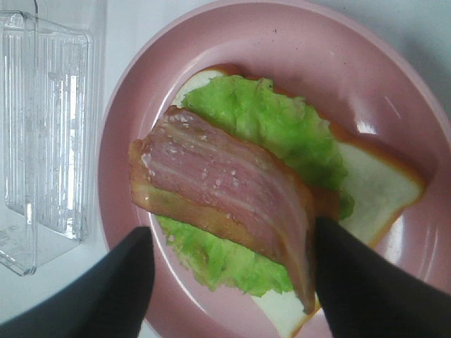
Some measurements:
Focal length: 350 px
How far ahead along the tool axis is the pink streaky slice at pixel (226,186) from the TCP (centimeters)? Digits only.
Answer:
6.0
